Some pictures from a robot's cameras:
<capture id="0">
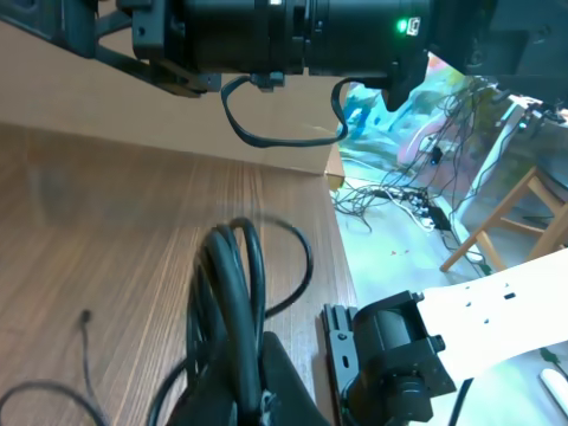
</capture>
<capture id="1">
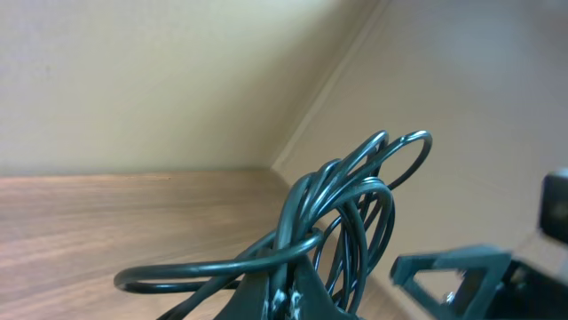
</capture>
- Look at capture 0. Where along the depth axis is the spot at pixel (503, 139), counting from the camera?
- Somewhere near 2.09 metres.
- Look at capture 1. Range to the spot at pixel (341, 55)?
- Roughly 0.89 metres.
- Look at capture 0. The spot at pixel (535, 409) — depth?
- 1.40 metres or so.
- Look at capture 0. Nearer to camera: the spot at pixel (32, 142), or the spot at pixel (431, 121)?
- The spot at pixel (32, 142).
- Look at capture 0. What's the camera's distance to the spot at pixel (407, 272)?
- Around 1.96 metres.
